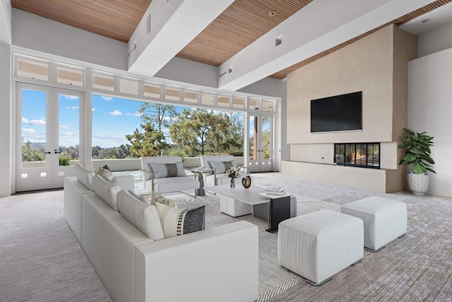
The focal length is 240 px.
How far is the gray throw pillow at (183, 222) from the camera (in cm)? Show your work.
Edges: (155, 205), (205, 205)
True size ~ 33.4 cm
Size in pixels = 205 - 155 = 50 px
Depth = focal length * true size / size in pixels = 240 * 33.4 / 50 = 160.3 cm
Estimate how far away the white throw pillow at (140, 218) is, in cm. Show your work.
Edges: (116, 197), (164, 236)
True size ~ 38.9 cm
Size in pixels = sqrt((164 - 116)**2 + (236 - 197)**2) = 62 px
Depth = focal length * true size / size in pixels = 240 * 38.9 / 62 = 150.6 cm
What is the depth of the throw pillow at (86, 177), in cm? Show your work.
Edges: (76, 164), (92, 190)
True size ~ 38.0 cm
Size in pixels = sqrt((92 - 76)**2 + (190 - 164)**2) = 31 px
Depth = focal length * true size / size in pixels = 240 * 38.0 / 31 = 294.2 cm
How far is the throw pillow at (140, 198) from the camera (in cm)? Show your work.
Edges: (127, 190), (149, 204)
True size ~ 22.5 cm
Size in pixels = sqrt((149 - 127)**2 + (204 - 190)**2) = 26 px
Depth = focal length * true size / size in pixels = 240 * 22.5 / 26 = 207.7 cm
